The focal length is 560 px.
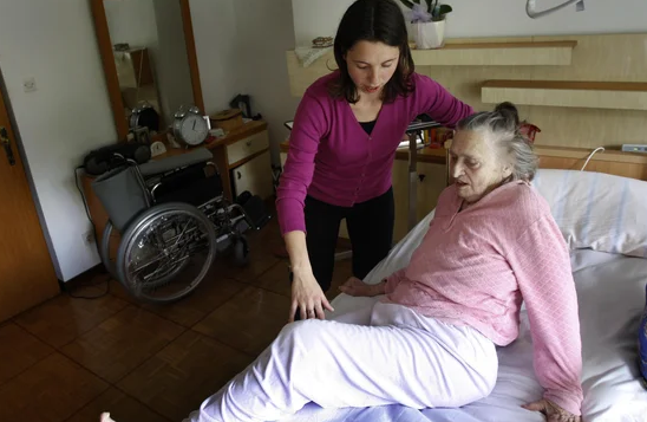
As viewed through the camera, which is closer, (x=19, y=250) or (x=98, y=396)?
(x=98, y=396)

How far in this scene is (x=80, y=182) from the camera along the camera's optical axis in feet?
9.71

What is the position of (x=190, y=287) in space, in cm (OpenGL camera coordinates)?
(-67, -39, -280)

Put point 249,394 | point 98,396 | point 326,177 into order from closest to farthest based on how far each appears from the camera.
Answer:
point 249,394, point 326,177, point 98,396

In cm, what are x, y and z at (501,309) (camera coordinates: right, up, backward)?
(43, -23, -133)

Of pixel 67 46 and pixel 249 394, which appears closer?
pixel 249 394

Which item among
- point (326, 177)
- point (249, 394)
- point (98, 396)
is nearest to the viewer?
point (249, 394)

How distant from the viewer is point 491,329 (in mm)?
1324

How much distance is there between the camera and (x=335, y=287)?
2814 millimetres

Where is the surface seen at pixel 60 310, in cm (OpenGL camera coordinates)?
(-134, -51, -285)

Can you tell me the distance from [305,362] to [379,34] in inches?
30.9

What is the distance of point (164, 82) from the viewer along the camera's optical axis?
335 cm

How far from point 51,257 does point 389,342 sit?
91.8 inches

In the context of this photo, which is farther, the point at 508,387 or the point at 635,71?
the point at 635,71

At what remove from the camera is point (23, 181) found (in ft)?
8.99

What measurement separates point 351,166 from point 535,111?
1.25 m

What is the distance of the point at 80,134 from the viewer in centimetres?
295

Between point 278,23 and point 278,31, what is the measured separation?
52mm

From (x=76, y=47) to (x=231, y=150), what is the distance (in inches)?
42.5

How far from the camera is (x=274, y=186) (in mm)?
3980

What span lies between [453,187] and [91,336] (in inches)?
75.9

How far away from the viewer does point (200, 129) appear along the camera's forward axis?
3.30 metres

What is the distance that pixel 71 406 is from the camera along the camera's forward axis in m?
2.16
